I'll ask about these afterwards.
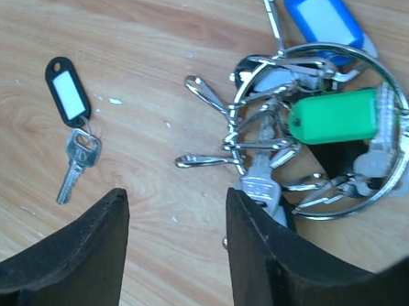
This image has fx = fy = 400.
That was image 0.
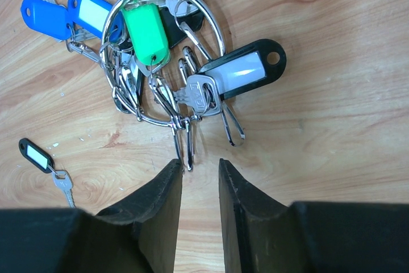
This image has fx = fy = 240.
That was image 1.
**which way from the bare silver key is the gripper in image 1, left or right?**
right

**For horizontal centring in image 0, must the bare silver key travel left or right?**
right

